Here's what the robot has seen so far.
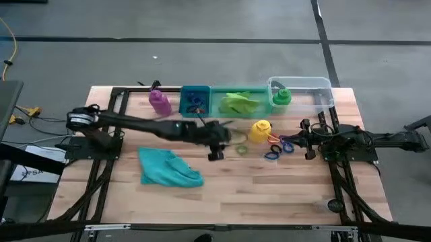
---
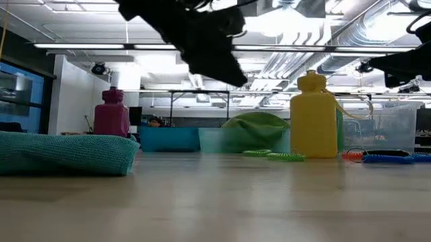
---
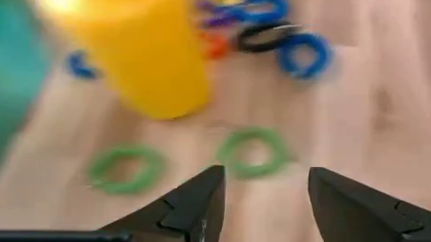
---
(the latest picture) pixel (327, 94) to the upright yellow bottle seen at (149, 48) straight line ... 18.1 centimeters
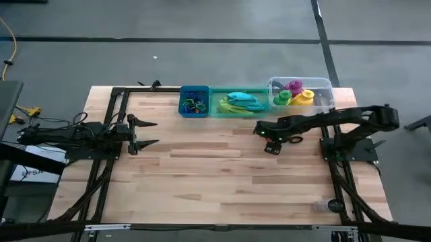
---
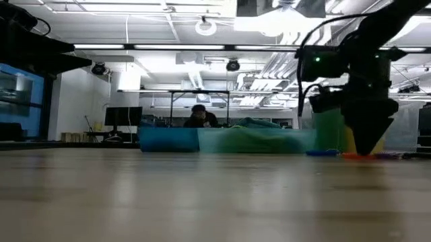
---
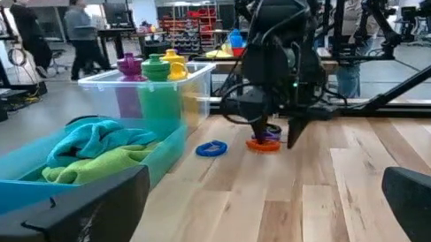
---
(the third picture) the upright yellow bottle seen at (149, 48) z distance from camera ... 20.0 centimeters
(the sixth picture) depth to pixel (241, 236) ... 34.7 centimeters
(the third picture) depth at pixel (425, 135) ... 24.9 centimeters
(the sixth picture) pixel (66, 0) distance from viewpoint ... 410.3 centimeters
